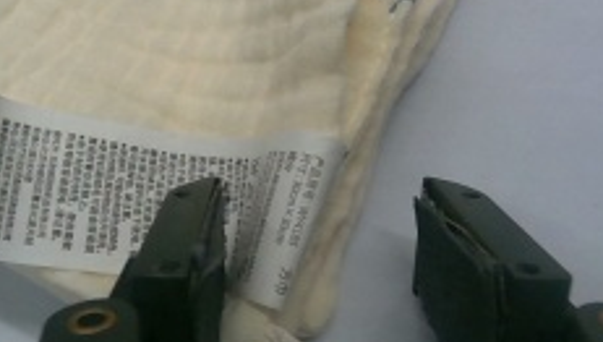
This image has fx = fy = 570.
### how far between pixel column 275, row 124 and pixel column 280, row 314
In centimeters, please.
around 5 cm

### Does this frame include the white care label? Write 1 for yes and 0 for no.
1

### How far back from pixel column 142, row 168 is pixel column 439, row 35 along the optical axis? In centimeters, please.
around 3 cm

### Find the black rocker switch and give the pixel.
This photo doesn't show any black rocker switch.

